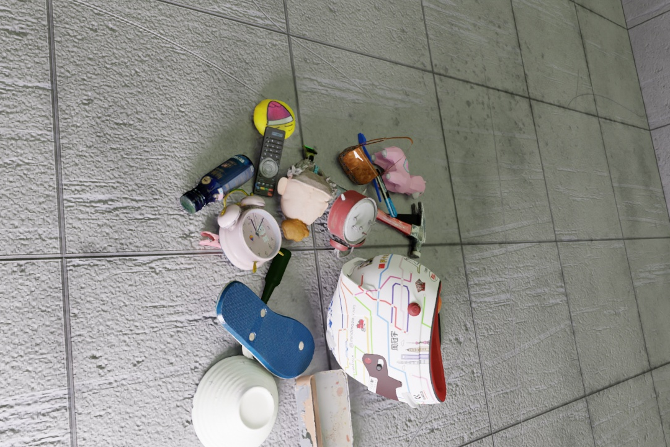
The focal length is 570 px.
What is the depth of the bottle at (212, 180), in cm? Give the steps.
Edge pixels: (183, 208), (250, 160)
Real size ~ 15.6 cm
Apparent size = sqrt((250 - 183)**2 + (208 - 160)**2) = 82 px
Depth = focal length * real size / apparent size = 570 * 15.6 / 82 = 108.4 cm
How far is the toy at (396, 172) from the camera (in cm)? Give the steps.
Edge pixels: (380, 150), (416, 198)
Real size ~ 14.9 cm
Apparent size = sqrt((416 - 380)**2 + (198 - 150)**2) = 60 px
Depth = focal length * real size / apparent size = 570 * 14.9 / 60 = 141.6 cm
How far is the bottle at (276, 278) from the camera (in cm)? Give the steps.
Edge pixels: (285, 248), (263, 302)
Real size ~ 11.5 cm
Apparent size = sqrt((285 - 263)**2 + (302 - 248)**2) = 58 px
Depth = focal length * real size / apparent size = 570 * 11.5 / 58 = 113.0 cm
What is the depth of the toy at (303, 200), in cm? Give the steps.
Edge pixels: (329, 178), (285, 238)
Real size ~ 15.4 cm
Apparent size = sqrt((329 - 285)**2 + (238 - 178)**2) = 74 px
Depth = focal length * real size / apparent size = 570 * 15.4 / 74 = 118.6 cm
